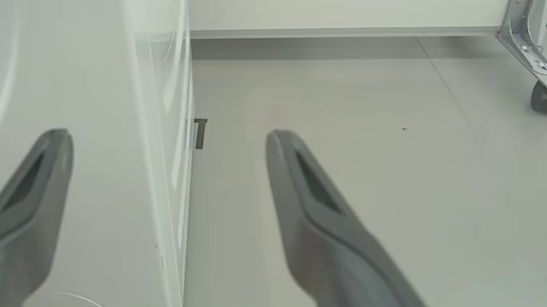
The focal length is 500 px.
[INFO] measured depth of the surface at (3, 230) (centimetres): 7.2
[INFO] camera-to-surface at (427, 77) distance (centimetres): 93.3
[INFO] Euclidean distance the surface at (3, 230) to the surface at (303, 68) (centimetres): 89.2
